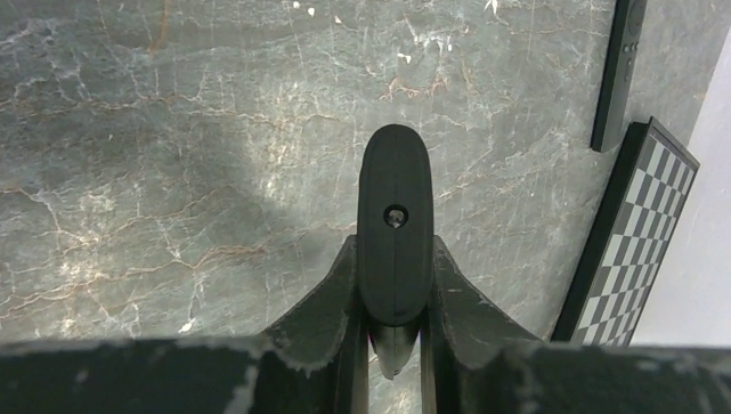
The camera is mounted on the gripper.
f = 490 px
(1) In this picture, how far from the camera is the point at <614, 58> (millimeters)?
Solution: About 380 mm.
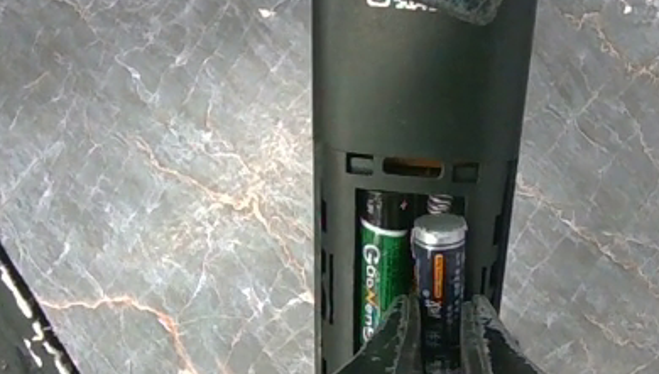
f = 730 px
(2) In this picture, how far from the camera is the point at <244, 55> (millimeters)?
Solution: About 328 mm.
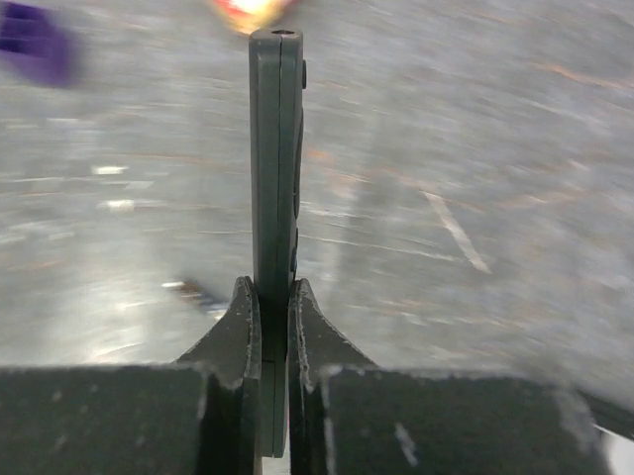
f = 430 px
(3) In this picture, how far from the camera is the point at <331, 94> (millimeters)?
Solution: About 293 mm.
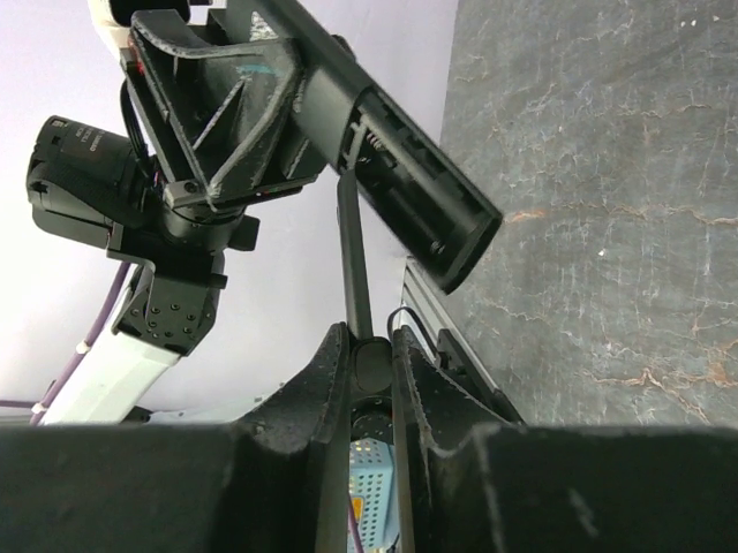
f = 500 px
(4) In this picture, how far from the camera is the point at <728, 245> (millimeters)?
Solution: About 223 mm.
